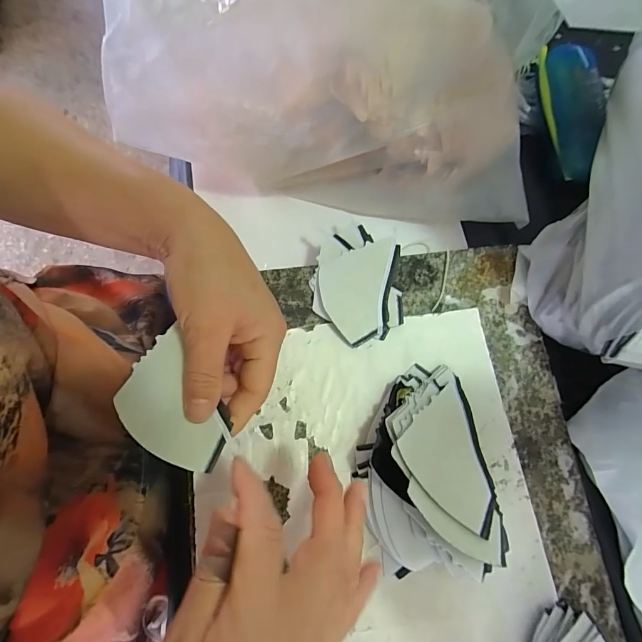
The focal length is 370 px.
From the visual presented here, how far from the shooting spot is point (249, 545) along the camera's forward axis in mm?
172

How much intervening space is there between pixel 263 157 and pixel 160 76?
9.3 centimetres

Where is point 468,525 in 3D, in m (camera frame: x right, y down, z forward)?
(0.092, 0.128, 0.231)

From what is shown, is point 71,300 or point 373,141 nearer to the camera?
point 373,141

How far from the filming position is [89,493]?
29.2cm

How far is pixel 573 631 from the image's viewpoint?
0.797ft

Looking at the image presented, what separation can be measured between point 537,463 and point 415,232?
8.86 inches

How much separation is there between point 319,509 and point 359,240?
215 mm

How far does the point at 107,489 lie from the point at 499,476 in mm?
313

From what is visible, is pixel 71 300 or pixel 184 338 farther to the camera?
pixel 71 300

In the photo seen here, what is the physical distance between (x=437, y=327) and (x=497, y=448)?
105 mm

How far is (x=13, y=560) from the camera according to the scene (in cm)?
22.7

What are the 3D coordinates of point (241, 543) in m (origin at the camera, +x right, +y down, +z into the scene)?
(-0.037, 0.103, 0.172)

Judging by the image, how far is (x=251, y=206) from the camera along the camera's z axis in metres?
0.370

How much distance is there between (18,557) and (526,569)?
34.1cm

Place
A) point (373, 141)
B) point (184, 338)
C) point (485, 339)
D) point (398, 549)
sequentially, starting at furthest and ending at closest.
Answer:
point (485, 339)
point (373, 141)
point (398, 549)
point (184, 338)

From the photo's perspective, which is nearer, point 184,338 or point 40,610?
point 184,338

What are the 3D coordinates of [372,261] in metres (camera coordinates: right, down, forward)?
(0.044, -0.051, 0.314)

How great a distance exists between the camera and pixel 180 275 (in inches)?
8.52

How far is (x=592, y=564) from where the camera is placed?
27.1 centimetres

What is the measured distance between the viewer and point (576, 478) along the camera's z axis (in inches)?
11.25

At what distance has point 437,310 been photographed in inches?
12.49

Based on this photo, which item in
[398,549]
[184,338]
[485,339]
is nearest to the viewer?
[184,338]
